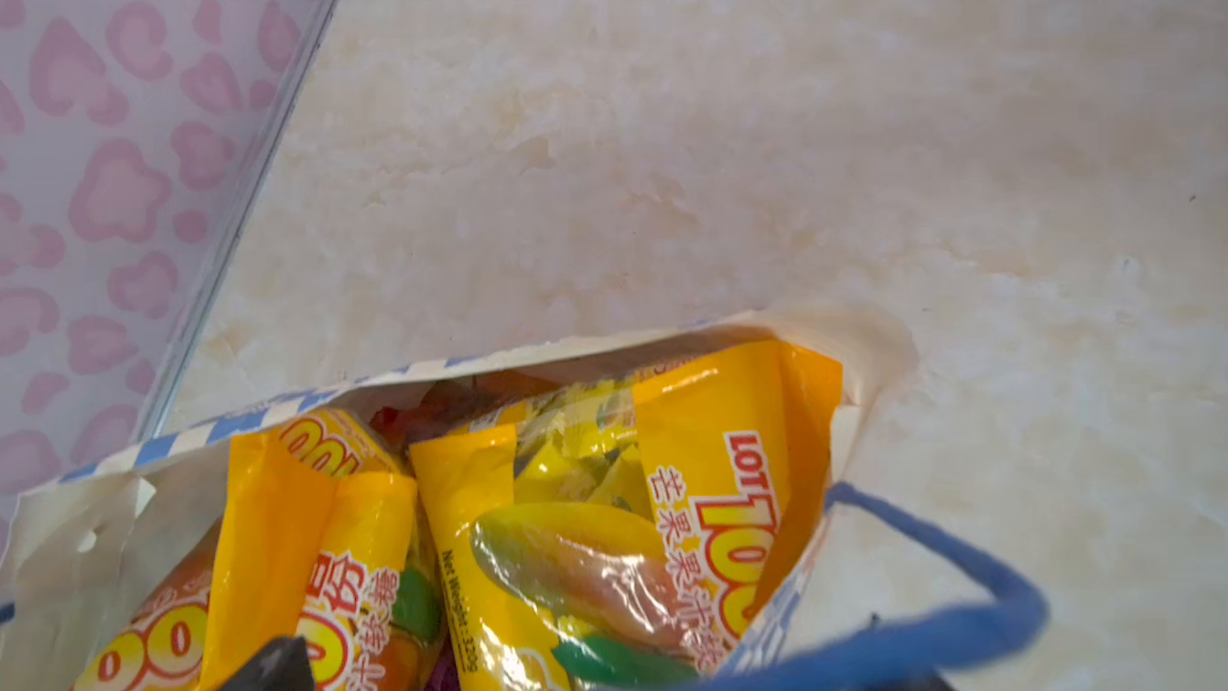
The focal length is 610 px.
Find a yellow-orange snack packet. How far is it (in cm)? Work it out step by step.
Position in the image: (626, 503)
Edges: (450, 621), (810, 533)
Apparent size = √((810 − 450)² + (621 − 533)²) = 371 px
True size ≈ 13.3 cm
Distance = focal length × true size ÷ apparent size = 610 × 13.3 ÷ 371 = 21.9 cm
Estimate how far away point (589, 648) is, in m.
0.21
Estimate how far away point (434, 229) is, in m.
0.50
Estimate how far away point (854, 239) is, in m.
0.39
